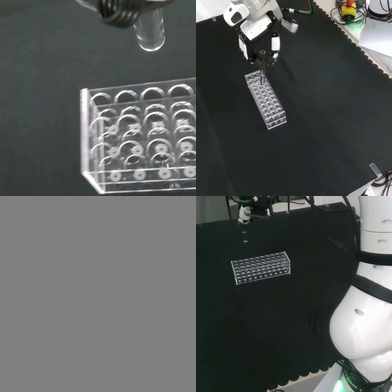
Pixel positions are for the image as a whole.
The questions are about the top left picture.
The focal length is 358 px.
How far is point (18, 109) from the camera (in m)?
0.435
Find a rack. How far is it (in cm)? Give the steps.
Location: (177, 136)
Edge pixels: (170, 80), (176, 190)
Size in the image = √((176 - 170)² + (190 - 80)²) = 110 px
Actual size ≈ 11.8 cm
Depth = focal length × actual size / size in the image = 358 × 11.8 / 110 = 38.4 cm
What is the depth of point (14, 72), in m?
0.464
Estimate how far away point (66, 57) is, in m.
0.454
